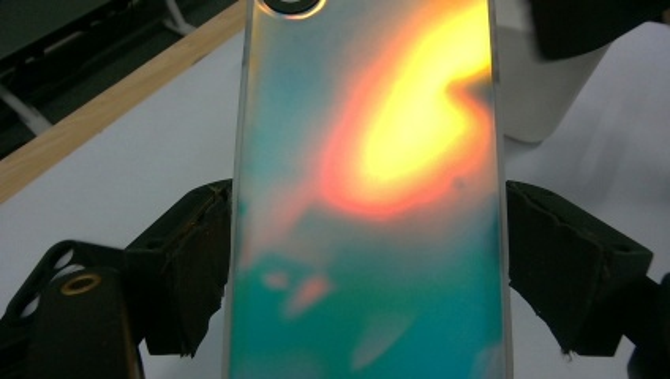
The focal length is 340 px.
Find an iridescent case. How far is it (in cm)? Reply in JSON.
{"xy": [365, 299], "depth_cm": 7.8}
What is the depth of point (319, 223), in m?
0.079
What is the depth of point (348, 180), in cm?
8.0
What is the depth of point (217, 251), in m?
0.083
